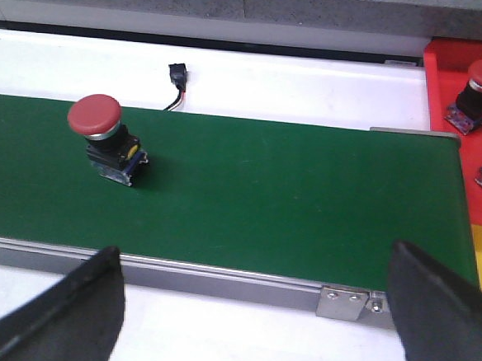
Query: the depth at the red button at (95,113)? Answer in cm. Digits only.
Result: 28.8
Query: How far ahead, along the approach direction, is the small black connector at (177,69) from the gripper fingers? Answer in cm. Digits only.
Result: 41.8
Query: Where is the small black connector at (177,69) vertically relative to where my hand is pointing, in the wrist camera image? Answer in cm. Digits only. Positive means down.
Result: -0.3
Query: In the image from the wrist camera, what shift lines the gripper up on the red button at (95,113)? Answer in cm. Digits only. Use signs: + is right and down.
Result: (-11.6, -0.3)
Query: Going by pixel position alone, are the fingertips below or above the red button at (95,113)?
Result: below
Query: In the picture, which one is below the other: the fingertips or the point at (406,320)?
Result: the point at (406,320)
